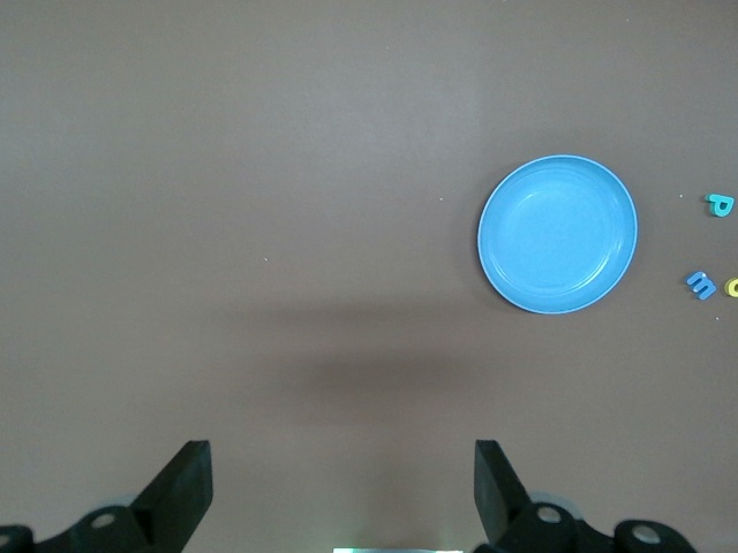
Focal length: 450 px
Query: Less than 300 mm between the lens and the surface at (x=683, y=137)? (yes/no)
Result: no
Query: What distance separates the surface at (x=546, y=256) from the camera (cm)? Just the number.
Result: 57.3
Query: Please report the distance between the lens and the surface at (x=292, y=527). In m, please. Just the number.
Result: 0.653
